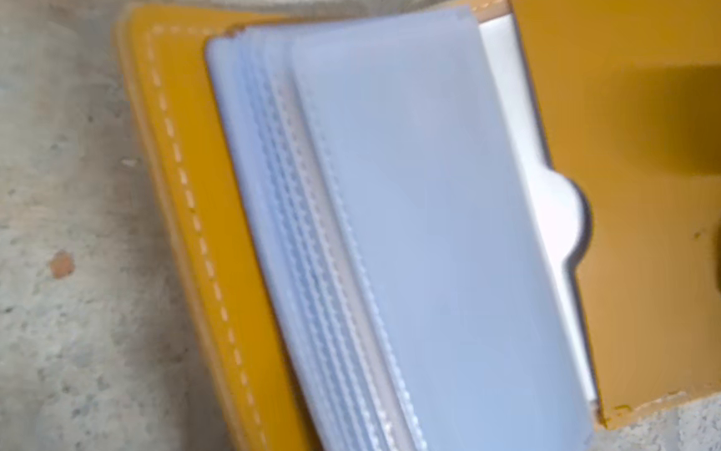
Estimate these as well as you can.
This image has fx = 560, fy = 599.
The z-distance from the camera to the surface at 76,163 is 8.6 centimetres.
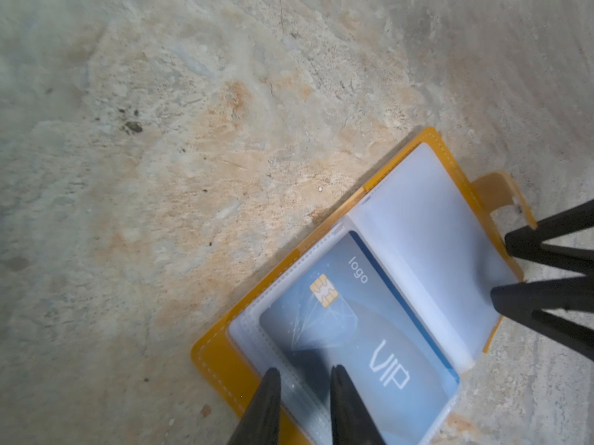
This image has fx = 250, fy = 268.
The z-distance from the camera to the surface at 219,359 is 9.5 centimetres.
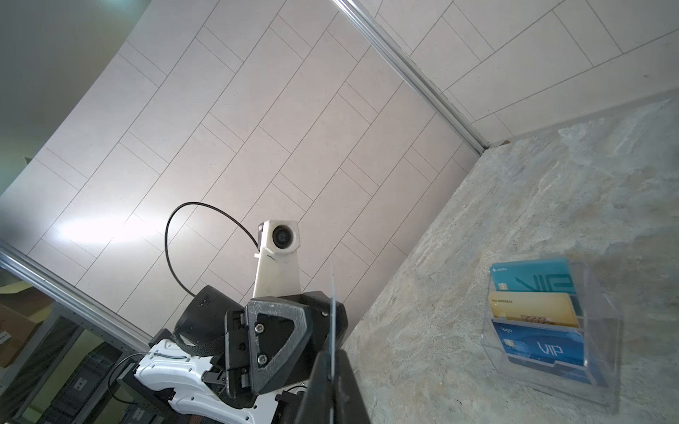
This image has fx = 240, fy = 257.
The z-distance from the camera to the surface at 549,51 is 44.6 centimetres.
